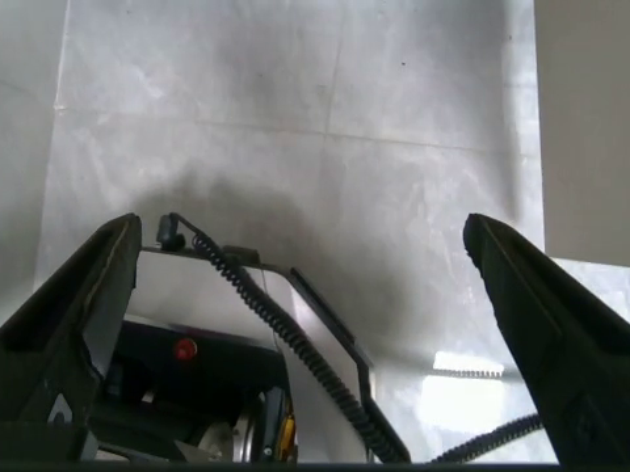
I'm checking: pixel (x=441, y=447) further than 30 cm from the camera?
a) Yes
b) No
a

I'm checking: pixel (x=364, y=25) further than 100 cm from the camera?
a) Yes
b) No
b

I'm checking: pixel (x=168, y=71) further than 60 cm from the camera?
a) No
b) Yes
b

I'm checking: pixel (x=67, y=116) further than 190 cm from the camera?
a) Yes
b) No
b

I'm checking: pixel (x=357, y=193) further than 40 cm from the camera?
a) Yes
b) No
a

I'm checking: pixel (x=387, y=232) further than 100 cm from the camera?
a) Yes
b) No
b

